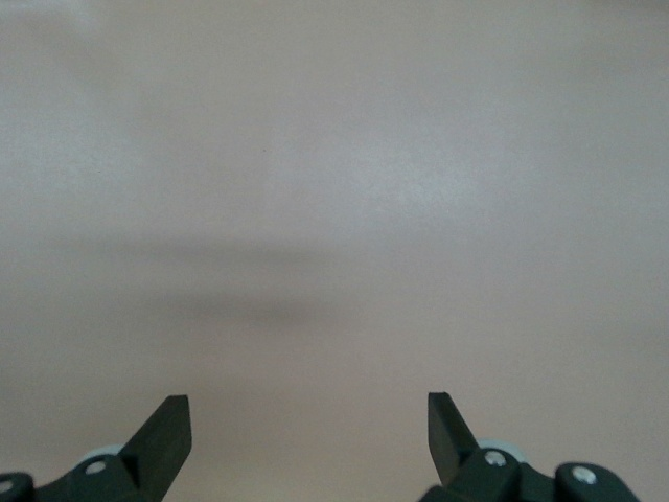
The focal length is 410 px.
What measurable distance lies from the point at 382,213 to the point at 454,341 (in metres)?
0.22

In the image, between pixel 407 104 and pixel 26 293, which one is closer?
pixel 407 104

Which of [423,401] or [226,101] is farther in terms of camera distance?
[423,401]

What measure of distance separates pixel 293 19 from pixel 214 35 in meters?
0.11

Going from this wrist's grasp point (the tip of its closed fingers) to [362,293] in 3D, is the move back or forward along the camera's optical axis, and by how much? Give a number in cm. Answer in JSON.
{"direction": "forward", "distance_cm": 44.7}

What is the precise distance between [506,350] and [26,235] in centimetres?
75.2

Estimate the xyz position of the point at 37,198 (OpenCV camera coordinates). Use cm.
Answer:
(-45.1, -8.2, 60.2)

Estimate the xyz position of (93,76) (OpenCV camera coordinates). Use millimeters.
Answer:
(-352, -254, 580)

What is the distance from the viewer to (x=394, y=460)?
641mm

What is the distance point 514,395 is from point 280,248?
428 millimetres

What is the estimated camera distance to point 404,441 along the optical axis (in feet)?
2.09

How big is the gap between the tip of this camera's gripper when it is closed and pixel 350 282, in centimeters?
44.6

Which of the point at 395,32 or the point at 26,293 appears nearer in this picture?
the point at 395,32

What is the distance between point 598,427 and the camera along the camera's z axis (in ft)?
2.06

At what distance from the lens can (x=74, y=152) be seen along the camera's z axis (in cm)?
59.3

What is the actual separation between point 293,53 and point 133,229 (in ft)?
1.15

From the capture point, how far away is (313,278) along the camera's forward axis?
0.61m

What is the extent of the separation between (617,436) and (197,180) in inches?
29.90

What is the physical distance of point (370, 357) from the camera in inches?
24.49

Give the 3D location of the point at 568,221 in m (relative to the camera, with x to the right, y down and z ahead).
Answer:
(0.341, -0.046, 0.592)

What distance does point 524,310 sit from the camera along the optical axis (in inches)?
23.98

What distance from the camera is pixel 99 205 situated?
23.69 inches

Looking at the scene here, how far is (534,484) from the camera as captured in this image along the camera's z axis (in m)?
0.10

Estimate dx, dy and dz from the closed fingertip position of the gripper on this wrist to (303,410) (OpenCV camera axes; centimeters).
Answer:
(-4.1, 18.8, 47.1)

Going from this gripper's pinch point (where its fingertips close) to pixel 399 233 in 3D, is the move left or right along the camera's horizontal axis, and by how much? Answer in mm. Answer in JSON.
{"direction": "right", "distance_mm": 104}
